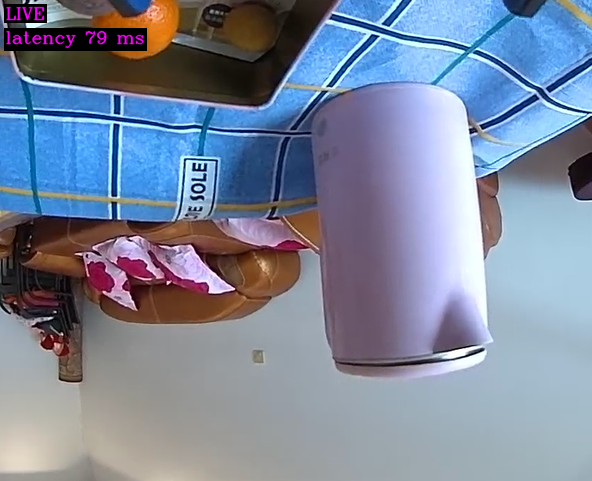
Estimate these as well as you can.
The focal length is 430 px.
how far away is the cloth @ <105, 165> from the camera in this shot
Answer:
34.3 cm
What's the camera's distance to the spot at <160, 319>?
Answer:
295.1 cm
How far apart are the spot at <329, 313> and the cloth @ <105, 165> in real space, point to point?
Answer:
22.3 cm
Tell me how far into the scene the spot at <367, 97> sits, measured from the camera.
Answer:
30.2 cm
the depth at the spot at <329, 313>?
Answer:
33.1 cm
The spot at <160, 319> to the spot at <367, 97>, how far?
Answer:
292.2 cm
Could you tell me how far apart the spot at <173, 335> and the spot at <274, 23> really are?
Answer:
321.3 cm
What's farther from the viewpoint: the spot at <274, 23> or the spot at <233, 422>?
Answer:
the spot at <233, 422>
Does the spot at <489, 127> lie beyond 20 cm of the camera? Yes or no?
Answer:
yes
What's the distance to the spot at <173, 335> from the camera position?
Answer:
316.0 cm
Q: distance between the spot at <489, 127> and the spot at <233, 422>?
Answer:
287.5 cm
